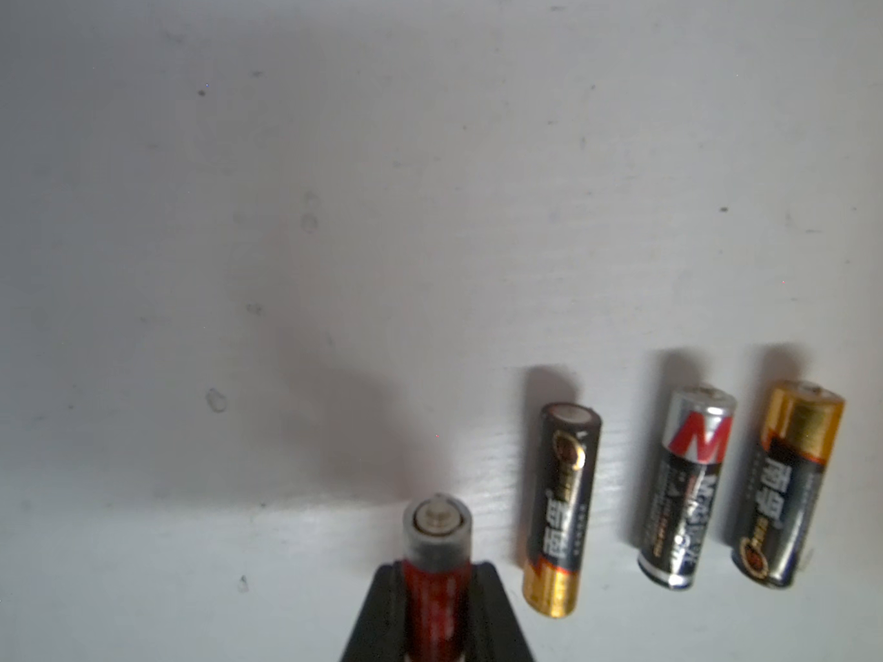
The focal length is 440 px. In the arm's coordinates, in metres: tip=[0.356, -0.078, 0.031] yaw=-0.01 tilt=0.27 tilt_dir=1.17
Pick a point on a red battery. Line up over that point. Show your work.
Red battery: at (437, 535)
Where the gripper would land: (438, 581)
Gap right in the picture: about -0.001 m
Gap up in the picture: about 0.019 m
Picture right, in the arm's axes = (cos(yaw), sin(yaw)) = (cos(-0.01), sin(-0.01)) = (1.000, -0.010)
Picture up, in the arm's axes = (-sin(yaw), cos(yaw)) = (0.010, 1.000)
Move = gap right * picture right + gap up * picture up = -0.001 * (1.000, -0.010) + 0.019 * (0.010, 1.000) = (-0.001, 0.019) m
New position = tip + move = (0.356, -0.078) + (-0.001, 0.019) = (0.355, -0.059) m
Distance to move = sqrt((-0.001)^2 + 0.019^2) = 0.019 m
Already lined up (within 0.02 m)? 0.019 < 0.02, so yes
